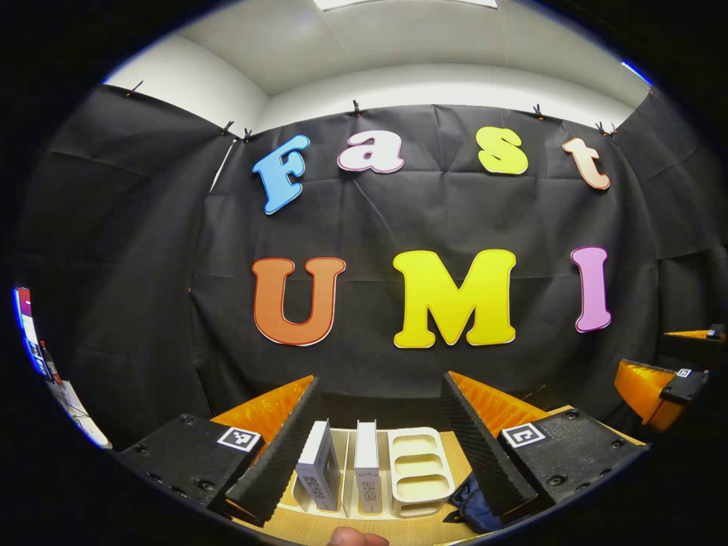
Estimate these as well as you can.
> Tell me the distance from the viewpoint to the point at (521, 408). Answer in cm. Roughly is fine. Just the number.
8
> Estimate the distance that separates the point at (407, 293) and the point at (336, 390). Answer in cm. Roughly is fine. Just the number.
39
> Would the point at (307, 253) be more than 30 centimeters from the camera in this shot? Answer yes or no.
yes
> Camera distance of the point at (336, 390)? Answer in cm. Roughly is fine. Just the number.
63
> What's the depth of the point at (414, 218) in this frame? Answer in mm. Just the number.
713
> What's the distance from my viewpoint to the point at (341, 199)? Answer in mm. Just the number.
797
